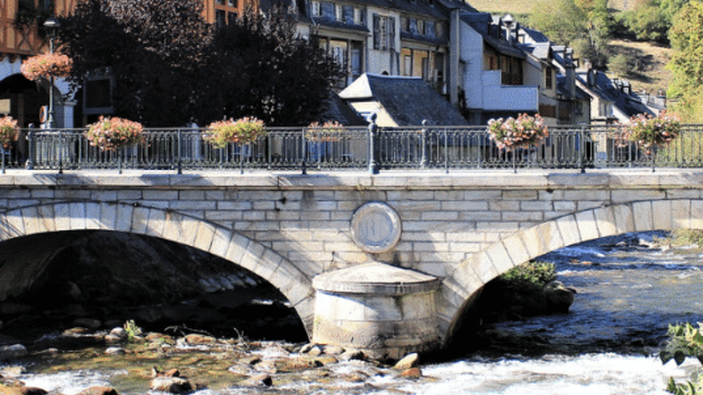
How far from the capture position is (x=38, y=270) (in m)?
22.9

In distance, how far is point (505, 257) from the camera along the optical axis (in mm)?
16156

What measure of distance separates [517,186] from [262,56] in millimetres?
9864

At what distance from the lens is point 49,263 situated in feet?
76.3

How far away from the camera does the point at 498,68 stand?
177 feet

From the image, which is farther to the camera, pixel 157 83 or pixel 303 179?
pixel 157 83

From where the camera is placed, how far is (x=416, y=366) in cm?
1627

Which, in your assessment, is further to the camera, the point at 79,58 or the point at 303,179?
the point at 79,58

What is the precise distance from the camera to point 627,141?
15.8 m

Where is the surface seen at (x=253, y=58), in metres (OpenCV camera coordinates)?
(-2.18, -3.11, 24.13)

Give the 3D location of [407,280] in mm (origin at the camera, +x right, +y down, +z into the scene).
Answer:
(832, 1222, 16087)

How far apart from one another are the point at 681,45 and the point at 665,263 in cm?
2851

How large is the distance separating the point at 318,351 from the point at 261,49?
10.1 meters

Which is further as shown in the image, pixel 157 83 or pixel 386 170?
pixel 157 83

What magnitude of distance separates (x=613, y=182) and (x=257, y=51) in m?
11.3

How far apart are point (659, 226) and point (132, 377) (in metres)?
7.92

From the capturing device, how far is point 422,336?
16497mm

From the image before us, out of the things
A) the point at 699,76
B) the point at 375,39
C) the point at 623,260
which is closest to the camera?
the point at 623,260

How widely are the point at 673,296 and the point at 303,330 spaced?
902 centimetres

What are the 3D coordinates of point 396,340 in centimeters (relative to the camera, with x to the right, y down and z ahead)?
(67, 214, 1635)

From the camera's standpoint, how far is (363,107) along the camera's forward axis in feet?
101

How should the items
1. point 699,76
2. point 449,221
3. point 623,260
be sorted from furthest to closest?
point 699,76 > point 623,260 > point 449,221

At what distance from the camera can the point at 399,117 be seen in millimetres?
30567
